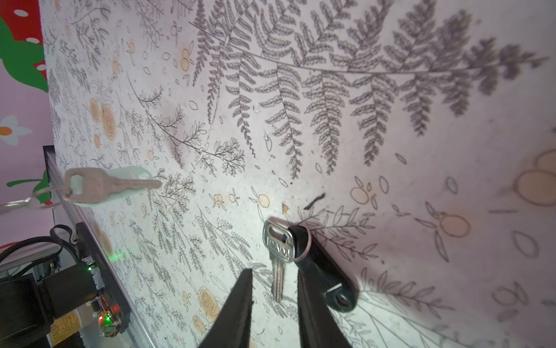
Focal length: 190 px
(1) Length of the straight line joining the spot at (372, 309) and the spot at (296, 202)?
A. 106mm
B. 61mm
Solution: B
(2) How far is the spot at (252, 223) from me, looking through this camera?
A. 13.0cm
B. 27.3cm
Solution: A
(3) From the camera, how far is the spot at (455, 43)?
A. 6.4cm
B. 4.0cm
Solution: A
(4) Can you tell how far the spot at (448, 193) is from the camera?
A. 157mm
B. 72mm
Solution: B
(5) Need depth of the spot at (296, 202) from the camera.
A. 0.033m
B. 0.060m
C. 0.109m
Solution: C
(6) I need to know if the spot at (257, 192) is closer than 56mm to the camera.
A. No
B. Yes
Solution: A
